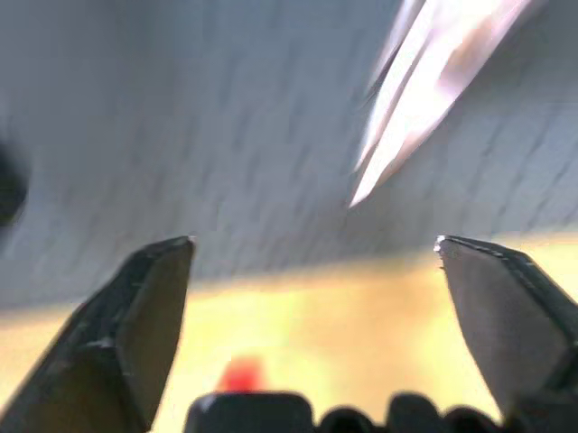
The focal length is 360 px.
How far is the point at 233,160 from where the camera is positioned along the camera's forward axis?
171 millimetres

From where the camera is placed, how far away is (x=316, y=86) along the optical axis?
0.144 metres

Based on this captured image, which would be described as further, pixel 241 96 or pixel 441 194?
pixel 441 194

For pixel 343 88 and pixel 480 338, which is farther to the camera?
pixel 343 88

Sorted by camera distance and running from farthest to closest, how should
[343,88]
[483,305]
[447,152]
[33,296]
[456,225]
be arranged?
[33,296]
[456,225]
[447,152]
[343,88]
[483,305]

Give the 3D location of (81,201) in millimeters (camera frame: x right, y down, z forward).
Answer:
(-111, -9, 190)

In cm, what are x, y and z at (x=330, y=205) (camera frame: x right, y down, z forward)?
(2.3, -0.7, 19.7)

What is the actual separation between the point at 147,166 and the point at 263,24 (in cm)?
8.8

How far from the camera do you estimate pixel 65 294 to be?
0.845ft

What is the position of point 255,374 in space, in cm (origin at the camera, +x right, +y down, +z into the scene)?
(-2.1, 9.6, 21.7)

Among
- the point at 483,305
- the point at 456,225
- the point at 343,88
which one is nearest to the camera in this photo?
the point at 483,305

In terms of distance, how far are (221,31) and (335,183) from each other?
9.1cm

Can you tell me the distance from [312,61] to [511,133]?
0.345 feet

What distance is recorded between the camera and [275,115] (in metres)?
0.154

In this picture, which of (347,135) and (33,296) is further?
(33,296)

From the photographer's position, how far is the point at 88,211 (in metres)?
0.195

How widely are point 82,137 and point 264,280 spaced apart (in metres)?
0.143

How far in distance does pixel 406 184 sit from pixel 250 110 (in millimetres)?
91

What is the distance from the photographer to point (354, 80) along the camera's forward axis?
14.2 centimetres

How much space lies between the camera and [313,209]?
0.200 meters

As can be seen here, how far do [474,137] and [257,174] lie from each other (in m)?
0.106

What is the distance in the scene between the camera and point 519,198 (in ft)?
0.660

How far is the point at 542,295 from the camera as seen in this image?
67 mm
